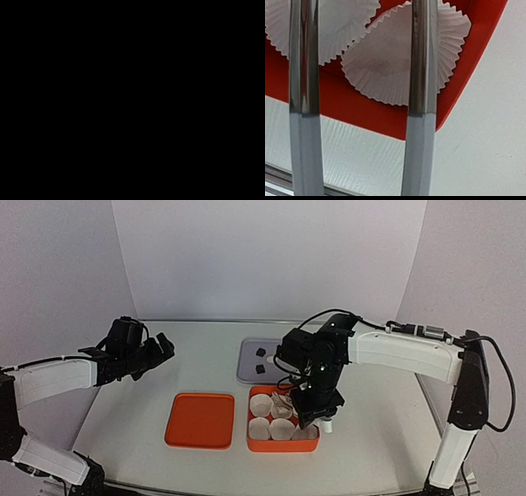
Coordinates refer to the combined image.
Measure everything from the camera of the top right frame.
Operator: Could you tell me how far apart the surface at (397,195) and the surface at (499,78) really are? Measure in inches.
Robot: 6.3 inches
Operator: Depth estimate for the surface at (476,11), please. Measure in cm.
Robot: 15.0 centimetres
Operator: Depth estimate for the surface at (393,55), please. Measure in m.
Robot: 0.179 metres
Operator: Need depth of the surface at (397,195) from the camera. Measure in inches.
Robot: 10.5 inches
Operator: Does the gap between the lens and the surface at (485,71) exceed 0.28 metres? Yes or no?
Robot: No
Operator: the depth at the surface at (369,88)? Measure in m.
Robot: 0.182 metres
